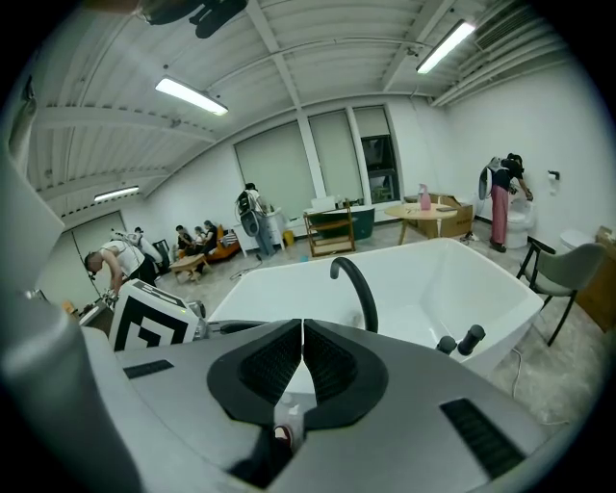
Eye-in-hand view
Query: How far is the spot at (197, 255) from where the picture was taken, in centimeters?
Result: I'd estimate 243.6 centimeters.
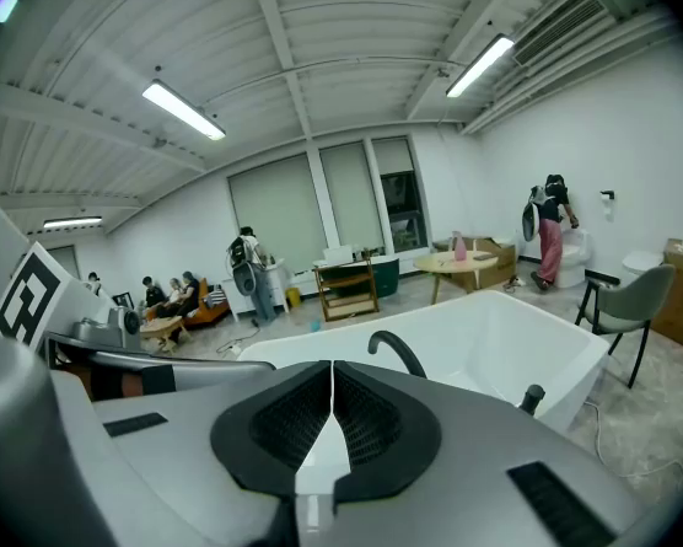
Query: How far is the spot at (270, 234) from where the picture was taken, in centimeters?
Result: I'd estimate 306.0 centimeters.
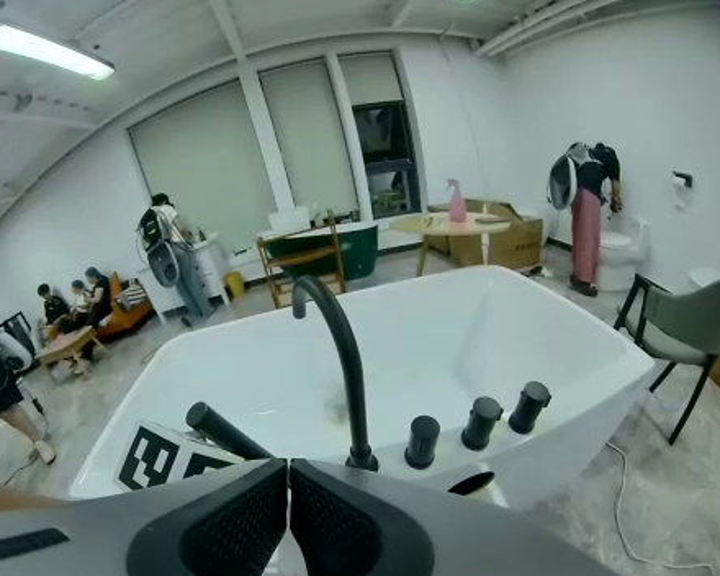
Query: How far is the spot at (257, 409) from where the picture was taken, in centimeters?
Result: I'd estimate 90.8 centimeters.
